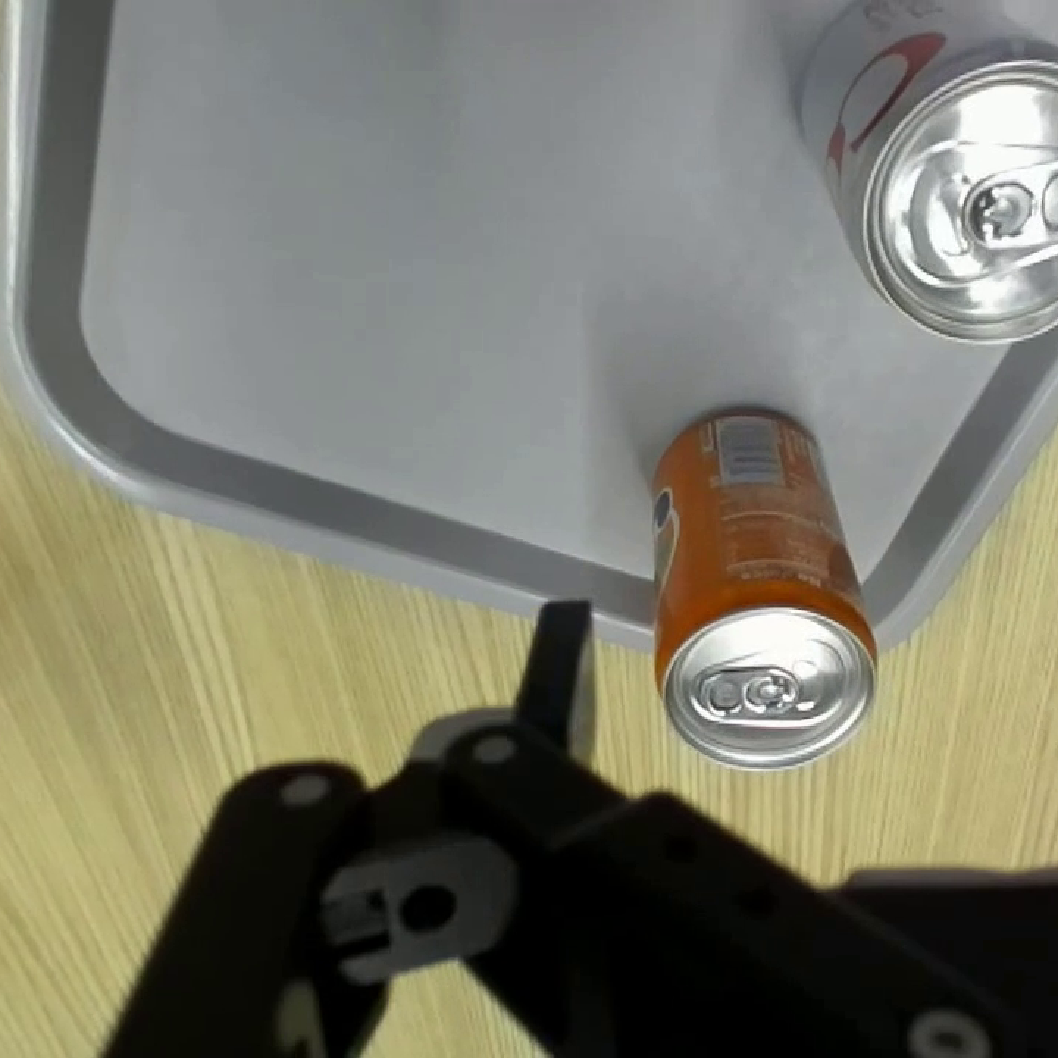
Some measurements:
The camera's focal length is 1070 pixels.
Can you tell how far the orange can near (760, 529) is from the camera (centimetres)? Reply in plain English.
From the viewpoint of this photo, the orange can near (760, 529) is 28.4 centimetres away.
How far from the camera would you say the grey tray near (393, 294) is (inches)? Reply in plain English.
Relative to the camera, the grey tray near (393, 294) sits at a depth of 12.6 inches.
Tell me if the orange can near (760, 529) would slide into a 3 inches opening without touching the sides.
yes
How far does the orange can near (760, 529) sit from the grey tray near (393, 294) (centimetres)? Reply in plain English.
The distance from the grey tray near (393, 294) to the orange can near (760, 529) is 13.2 centimetres.
